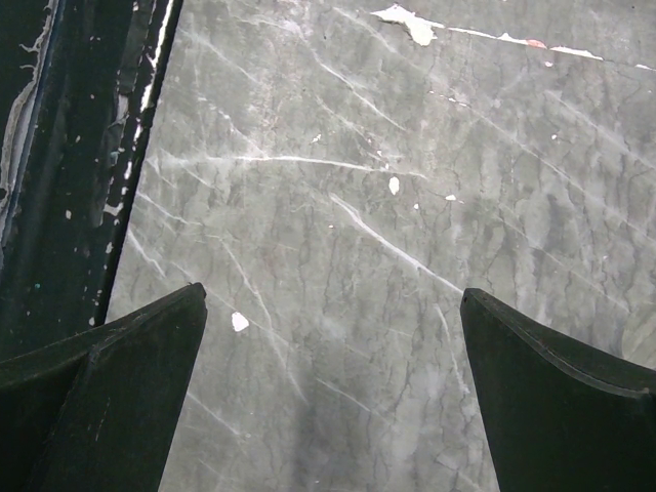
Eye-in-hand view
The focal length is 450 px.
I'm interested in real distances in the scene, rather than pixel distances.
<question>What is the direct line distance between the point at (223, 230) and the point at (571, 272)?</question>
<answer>177 millimetres</answer>
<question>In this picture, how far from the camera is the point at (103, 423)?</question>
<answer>92 millimetres</answer>
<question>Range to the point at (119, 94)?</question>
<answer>244 millimetres</answer>
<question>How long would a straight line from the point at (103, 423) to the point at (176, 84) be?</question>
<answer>195 millimetres</answer>
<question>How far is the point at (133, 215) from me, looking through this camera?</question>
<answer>243 millimetres</answer>
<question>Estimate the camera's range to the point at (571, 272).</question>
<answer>212 millimetres</answer>
